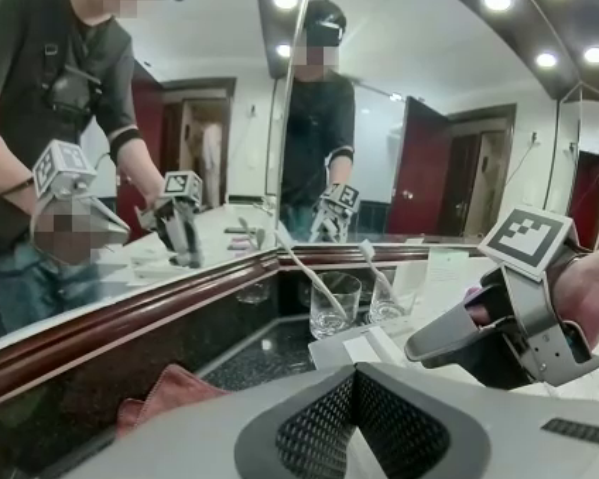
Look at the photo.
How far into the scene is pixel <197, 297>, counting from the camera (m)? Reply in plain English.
From the viewpoint of this photo, pixel <197, 297> is 0.228 m away.
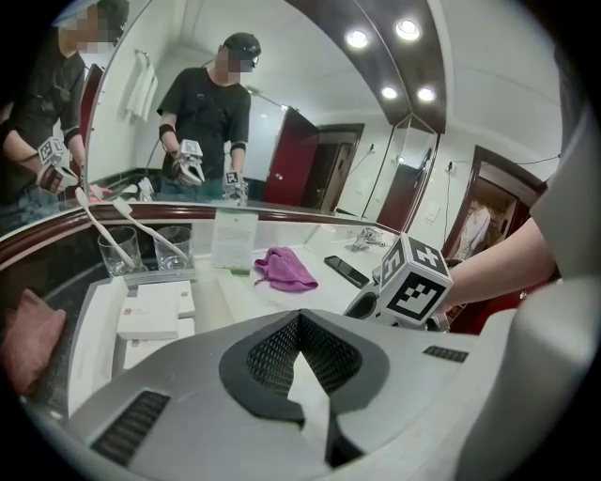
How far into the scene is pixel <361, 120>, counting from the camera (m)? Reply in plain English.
From the viewpoint of this photo, pixel <361, 120> is 1.310 m away.
